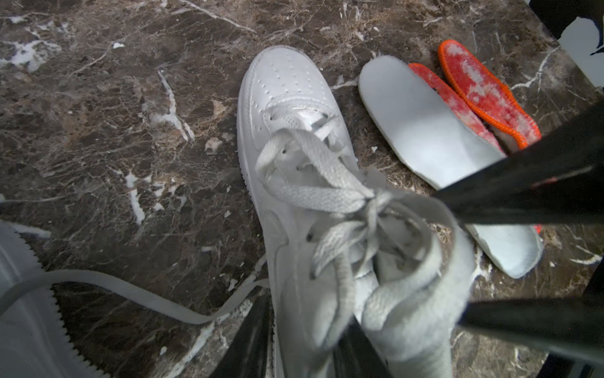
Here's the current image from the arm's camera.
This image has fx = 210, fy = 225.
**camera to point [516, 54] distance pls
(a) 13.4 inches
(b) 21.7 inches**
(a)

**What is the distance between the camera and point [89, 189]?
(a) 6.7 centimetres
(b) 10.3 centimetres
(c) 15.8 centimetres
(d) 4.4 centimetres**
(c)

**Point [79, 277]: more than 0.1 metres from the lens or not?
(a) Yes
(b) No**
(a)

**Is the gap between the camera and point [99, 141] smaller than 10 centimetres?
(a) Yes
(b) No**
(b)

